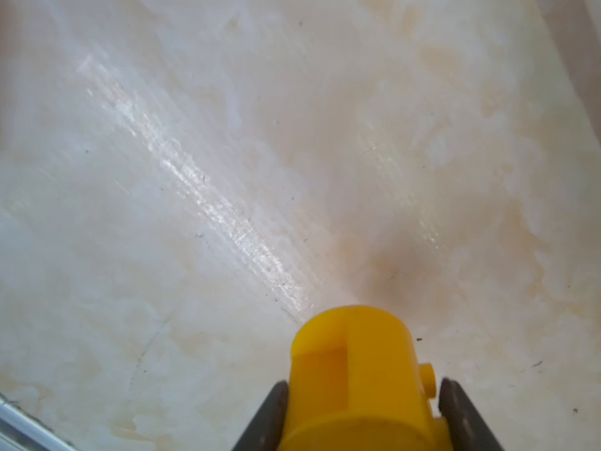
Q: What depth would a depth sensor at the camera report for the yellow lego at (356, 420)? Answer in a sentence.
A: The depth at the yellow lego at (356, 420) is 6.7 cm.
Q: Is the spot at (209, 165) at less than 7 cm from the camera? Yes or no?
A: No
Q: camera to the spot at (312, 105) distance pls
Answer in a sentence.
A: The spot at (312, 105) sits 13.5 cm from the camera.
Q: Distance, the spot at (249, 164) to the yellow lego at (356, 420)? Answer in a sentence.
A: In the real scene, the spot at (249, 164) and the yellow lego at (356, 420) are separated by 10.4 cm, point to point.
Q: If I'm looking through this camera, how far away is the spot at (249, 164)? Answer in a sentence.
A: The spot at (249, 164) lies at roughly 14.6 cm from the camera.
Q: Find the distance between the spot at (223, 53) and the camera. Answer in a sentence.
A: The distance between the lens and the spot at (223, 53) is 13.2 cm.
